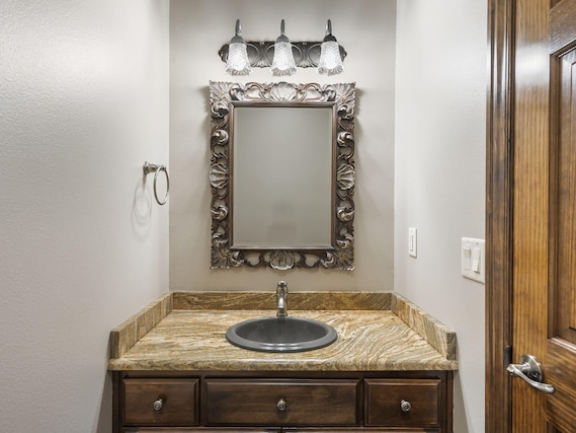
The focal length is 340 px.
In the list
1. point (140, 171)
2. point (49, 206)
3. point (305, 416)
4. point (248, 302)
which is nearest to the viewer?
point (49, 206)

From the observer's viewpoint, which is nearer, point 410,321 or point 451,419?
point 451,419

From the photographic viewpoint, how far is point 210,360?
44.3 inches

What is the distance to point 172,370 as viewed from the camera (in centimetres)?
112

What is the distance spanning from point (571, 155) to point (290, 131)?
3.82 feet

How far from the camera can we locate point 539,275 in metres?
0.79

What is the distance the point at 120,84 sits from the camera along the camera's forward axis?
115 cm

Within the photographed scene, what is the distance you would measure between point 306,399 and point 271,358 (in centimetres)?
18

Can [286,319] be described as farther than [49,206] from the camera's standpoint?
Yes

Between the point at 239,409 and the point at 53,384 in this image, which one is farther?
the point at 239,409

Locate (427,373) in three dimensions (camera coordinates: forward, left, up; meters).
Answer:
(1.15, -0.47, -0.53)

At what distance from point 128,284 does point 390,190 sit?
126cm

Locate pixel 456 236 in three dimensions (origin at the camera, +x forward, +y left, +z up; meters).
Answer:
(1.12, -0.55, -0.07)

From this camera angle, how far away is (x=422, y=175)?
1378 mm

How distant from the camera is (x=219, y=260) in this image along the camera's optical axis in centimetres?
167

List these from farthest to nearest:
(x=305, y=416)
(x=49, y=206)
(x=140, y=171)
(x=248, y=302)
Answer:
(x=248, y=302)
(x=140, y=171)
(x=305, y=416)
(x=49, y=206)

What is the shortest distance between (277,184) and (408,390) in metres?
1.03

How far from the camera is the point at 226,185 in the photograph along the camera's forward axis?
1671 millimetres

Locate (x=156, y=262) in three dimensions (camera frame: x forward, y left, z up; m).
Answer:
(1.52, 0.60, -0.21)

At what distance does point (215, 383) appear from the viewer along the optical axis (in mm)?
1136

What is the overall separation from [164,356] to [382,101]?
1.48 m

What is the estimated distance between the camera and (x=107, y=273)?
1068mm

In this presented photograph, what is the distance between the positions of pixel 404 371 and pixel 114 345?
97 cm
